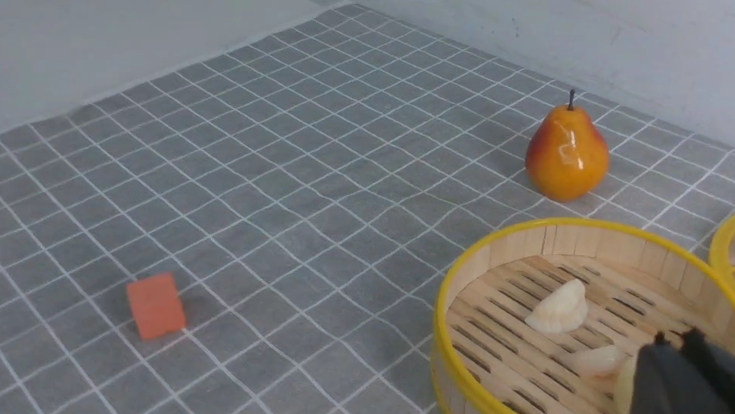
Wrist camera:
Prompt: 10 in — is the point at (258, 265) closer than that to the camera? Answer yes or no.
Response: No

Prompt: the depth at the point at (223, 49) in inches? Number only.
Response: 39.8

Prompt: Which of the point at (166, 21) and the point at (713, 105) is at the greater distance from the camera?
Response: point at (166, 21)

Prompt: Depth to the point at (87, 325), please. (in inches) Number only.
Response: 23.5

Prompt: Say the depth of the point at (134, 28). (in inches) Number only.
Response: 42.2

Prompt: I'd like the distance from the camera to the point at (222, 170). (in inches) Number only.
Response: 30.5

